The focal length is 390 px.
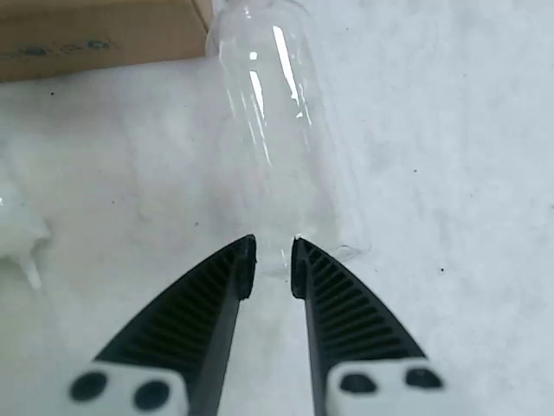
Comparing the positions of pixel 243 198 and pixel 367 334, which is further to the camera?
pixel 243 198

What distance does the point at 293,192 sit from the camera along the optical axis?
0.182m

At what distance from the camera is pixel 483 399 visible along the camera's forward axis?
182 mm

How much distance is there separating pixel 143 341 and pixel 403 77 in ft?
0.516

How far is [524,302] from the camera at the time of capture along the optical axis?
0.182 metres

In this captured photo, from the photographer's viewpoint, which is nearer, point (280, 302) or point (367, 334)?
point (367, 334)

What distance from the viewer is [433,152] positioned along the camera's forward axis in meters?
0.183

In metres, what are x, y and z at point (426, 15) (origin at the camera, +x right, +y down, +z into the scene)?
(0.066, -0.090, 0.183)

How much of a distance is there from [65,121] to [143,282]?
82 mm

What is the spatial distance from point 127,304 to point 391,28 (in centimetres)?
17.7

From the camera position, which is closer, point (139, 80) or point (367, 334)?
point (367, 334)

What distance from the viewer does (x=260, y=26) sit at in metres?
0.181

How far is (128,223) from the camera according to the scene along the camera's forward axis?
18.1 cm

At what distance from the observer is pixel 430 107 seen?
0.600 feet

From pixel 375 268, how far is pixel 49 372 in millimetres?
157

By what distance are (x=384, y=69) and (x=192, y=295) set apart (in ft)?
0.448

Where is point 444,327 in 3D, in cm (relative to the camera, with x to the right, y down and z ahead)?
(7.4, 5.5, 18.2)

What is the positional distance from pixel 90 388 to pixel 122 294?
11.5 cm

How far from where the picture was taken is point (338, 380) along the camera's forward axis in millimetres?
76

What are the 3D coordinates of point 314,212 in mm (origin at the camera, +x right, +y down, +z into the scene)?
(14, 2, 182)

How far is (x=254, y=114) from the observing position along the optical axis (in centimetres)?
18.2
